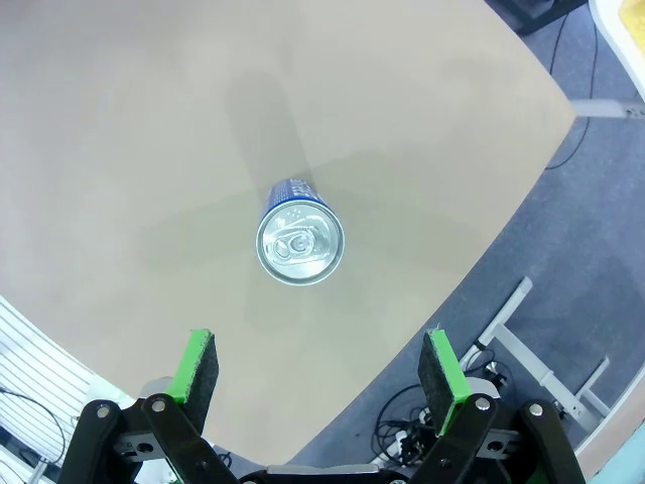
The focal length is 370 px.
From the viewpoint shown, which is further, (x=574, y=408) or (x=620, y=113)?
(x=574, y=408)

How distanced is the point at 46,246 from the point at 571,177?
5.575 feet

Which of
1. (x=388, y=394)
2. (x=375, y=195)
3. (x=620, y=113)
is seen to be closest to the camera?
(x=375, y=195)

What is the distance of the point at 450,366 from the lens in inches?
4.30

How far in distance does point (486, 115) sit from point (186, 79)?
296 millimetres

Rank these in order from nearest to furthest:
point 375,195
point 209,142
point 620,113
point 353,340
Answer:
point 209,142, point 375,195, point 353,340, point 620,113

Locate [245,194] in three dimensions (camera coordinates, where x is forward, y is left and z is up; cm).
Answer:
(33.0, 7.3, 5.1)

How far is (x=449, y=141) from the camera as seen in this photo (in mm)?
338

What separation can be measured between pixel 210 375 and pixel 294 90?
0.877 feet

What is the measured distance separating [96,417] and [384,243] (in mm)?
311

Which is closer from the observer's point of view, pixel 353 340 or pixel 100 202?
pixel 100 202

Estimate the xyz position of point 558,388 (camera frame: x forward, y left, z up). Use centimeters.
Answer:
(97.1, -77.4, -45.8)

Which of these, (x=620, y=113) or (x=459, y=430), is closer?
(x=459, y=430)

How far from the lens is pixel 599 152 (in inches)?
50.22

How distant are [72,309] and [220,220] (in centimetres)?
20.8

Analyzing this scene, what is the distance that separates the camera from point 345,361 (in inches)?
15.53

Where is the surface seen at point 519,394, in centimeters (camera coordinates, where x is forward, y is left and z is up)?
(155.1, -97.8, -72.5)

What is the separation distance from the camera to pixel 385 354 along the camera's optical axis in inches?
15.65

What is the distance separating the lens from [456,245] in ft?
1.217

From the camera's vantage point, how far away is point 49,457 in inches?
21.95

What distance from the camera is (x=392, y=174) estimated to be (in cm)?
34.1

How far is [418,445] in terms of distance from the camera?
59.86 inches

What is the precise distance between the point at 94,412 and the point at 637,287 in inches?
91.92
